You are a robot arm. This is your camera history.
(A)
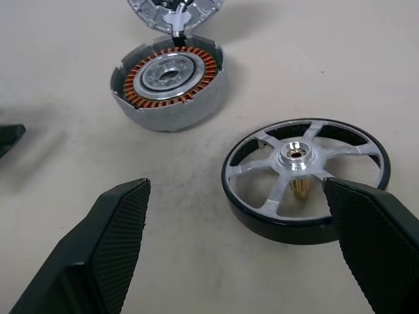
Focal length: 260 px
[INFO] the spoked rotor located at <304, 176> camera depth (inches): 5.2
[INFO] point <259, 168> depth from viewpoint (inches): 5.6
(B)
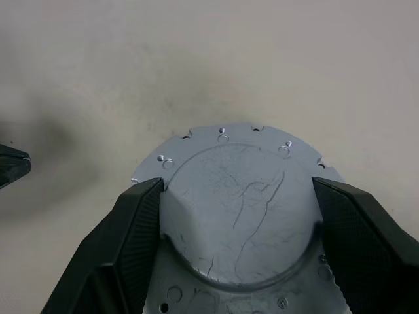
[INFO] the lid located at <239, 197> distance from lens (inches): 3.6
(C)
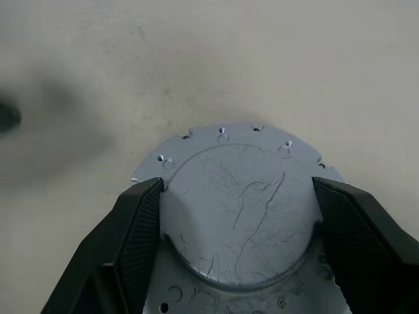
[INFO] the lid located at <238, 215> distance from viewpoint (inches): 3.4
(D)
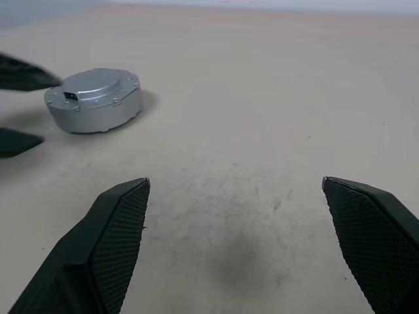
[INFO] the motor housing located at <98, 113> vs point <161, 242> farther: motor housing located at <98, 113>
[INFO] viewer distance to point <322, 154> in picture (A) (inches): 5.3
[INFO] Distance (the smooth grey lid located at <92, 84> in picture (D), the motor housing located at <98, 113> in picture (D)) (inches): 1.2
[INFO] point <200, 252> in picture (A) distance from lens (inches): 5.7
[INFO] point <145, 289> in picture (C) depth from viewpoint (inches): 2.8
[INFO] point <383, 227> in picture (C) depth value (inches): 2.5
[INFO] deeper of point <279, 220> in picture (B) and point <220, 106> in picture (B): point <220, 106> in picture (B)
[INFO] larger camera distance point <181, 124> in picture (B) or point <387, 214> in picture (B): point <181, 124> in picture (B)
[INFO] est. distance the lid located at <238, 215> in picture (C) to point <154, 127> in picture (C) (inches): 3.5
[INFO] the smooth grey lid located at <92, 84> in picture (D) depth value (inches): 9.5
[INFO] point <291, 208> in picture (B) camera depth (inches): 3.5
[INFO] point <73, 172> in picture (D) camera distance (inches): 8.3
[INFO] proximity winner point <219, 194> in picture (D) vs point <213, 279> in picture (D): point <213, 279> in picture (D)
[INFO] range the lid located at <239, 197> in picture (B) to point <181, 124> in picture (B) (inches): 3.5
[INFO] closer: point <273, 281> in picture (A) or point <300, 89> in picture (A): point <273, 281> in picture (A)
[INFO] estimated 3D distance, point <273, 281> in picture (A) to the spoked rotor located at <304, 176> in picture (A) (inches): 2.2
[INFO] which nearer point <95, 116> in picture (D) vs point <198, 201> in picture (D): point <198, 201> in picture (D)
